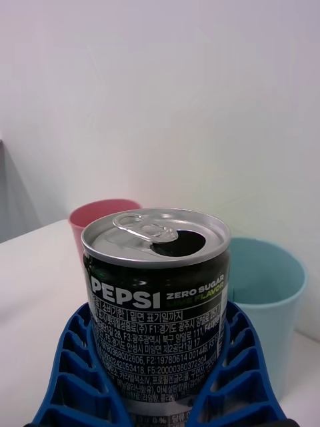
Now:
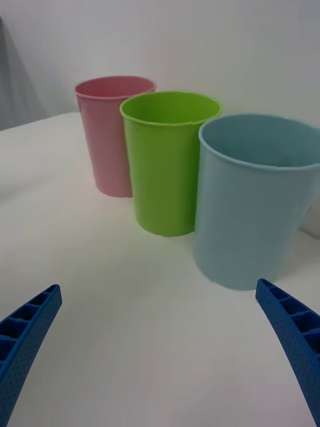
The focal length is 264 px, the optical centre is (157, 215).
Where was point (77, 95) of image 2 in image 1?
[71, 227]
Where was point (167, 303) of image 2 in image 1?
out of view
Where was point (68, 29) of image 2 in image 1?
[61, 156]
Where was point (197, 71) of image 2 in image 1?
[175, 192]
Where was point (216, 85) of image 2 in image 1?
[193, 204]
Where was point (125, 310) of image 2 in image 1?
out of view
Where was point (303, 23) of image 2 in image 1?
[255, 163]
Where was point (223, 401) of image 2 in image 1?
out of view
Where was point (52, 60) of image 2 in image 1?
[46, 178]
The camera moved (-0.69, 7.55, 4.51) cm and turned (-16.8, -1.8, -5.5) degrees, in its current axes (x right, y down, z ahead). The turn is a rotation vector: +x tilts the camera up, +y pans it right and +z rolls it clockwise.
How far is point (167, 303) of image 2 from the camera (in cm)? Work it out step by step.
Same point in image 1: out of view, so can't triangulate
Estimated depth ≈ 39.8 cm
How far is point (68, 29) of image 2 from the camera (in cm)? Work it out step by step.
Same point in image 1: (61, 156)
Lens distortion: too large to triangulate
Estimated depth ≈ 85.7 cm
